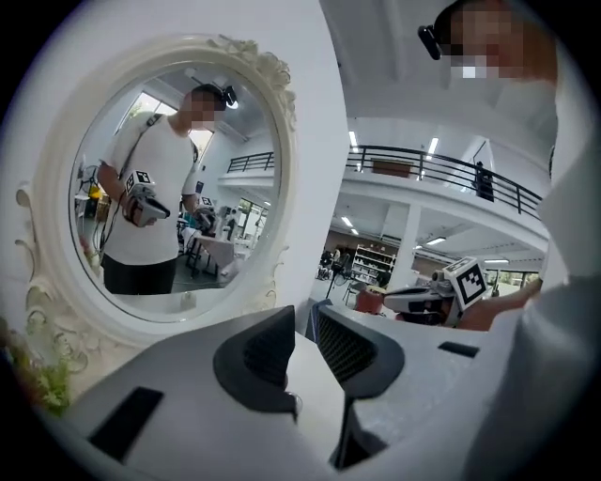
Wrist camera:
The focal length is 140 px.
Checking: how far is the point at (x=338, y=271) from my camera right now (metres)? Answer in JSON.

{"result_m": 3.096}

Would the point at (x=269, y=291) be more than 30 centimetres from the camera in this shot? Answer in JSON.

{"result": true}

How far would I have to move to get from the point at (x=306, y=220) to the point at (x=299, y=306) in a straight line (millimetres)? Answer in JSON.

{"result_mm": 575}

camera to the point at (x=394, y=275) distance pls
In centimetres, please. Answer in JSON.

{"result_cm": 206.5}

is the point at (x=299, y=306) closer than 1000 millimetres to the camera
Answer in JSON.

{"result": true}

